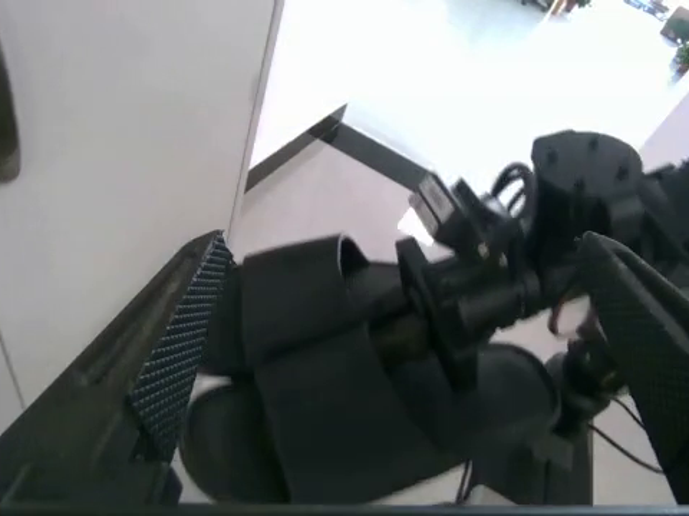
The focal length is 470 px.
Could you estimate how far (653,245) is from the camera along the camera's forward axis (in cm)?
23.6

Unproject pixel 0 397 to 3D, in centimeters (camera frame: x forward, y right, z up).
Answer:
(35.2, -25.2, -10.3)

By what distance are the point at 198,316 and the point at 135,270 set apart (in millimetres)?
399

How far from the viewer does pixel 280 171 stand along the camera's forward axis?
1538mm

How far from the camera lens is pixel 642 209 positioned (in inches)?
8.95

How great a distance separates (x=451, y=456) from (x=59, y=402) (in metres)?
0.237

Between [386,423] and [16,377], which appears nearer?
[386,423]

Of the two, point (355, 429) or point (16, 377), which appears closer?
point (355, 429)

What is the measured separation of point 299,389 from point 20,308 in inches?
8.58

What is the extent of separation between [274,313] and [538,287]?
16.0 cm

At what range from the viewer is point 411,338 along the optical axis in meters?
0.290

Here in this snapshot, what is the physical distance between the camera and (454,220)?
236mm

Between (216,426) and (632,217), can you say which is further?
(216,426)

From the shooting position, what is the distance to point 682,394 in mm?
79

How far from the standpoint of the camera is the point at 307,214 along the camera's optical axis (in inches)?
56.43

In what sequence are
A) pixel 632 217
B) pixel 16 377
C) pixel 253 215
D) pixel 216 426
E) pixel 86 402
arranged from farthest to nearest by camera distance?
pixel 253 215 > pixel 16 377 > pixel 216 426 > pixel 632 217 > pixel 86 402

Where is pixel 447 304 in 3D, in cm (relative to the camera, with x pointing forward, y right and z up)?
(27.4, 6.0, -2.7)

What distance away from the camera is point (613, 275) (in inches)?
4.06

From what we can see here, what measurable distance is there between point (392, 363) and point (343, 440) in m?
0.055

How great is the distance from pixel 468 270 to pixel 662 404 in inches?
7.60

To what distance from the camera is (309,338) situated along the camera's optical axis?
0.950ft

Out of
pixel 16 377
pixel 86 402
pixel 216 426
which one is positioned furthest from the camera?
pixel 16 377

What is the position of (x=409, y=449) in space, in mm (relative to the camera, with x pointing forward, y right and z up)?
(267, 38, -111)
